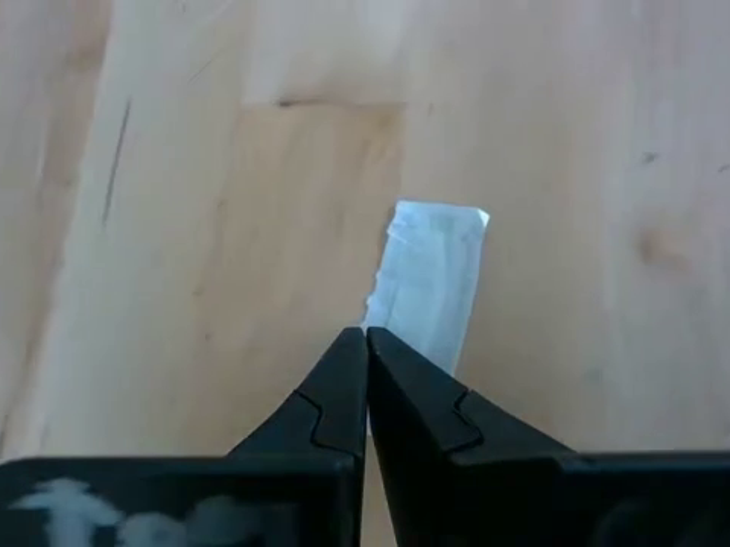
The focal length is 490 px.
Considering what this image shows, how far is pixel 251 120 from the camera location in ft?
0.38

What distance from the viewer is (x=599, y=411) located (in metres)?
0.10

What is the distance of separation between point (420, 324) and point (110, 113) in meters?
0.09

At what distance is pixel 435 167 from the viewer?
0.11 meters

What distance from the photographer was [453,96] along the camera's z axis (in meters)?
0.11

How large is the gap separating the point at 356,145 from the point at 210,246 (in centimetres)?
4.0

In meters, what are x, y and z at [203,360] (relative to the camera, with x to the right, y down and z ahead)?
(-0.036, 0.019, 0.107)

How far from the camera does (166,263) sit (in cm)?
11.2

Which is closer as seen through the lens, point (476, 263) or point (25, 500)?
point (25, 500)

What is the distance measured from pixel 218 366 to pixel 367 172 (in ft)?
0.18

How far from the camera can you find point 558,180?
0.339 feet

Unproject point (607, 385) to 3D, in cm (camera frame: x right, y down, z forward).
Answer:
(4.5, 2.1, 9.6)

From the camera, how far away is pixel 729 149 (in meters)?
0.10

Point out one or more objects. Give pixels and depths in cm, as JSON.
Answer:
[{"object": "small pale narrow packet", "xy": [434, 289], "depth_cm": 10.3}]

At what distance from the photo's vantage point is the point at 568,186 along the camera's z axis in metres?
0.10

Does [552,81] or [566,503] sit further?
[552,81]

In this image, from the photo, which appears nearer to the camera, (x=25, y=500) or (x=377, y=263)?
(x=25, y=500)

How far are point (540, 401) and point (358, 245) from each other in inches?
1.87
